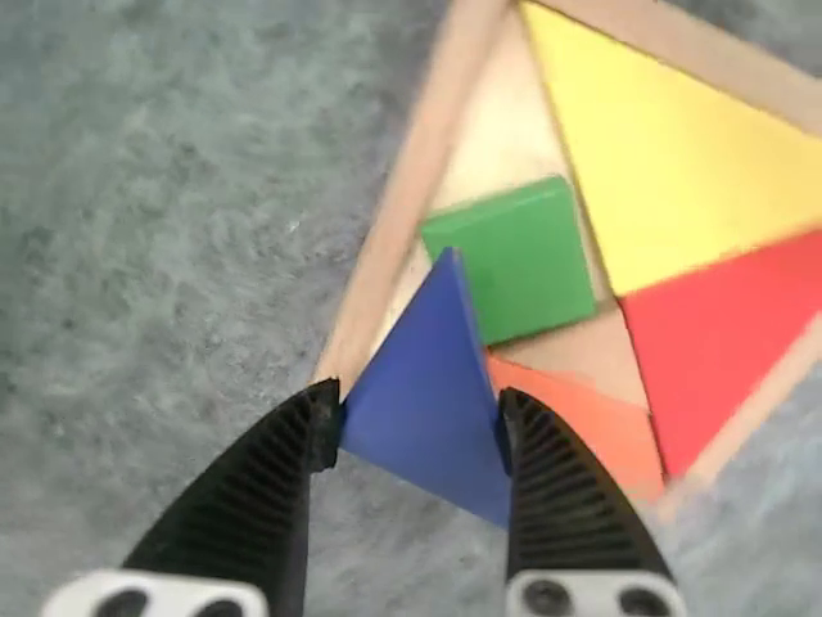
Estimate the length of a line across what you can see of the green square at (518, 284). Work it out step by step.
Actual span ≈ 3.7 cm
Edge pixels: (491, 196), (533, 333)
Apparent span = sqrt((533 - 491)^2 + (333 - 196)^2) = 143 px
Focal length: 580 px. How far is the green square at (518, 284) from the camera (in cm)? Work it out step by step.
Depth = focal length * actual span / apparent span = 580 * 3.7 / 143 = 15.0 cm
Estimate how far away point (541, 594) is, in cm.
7.6
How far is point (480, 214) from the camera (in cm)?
13.9
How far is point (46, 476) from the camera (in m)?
0.183
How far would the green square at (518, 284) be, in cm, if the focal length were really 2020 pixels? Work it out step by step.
Depth = focal length * actual span / apparent span = 2020 * 3.7 / 143 = 52.3 cm
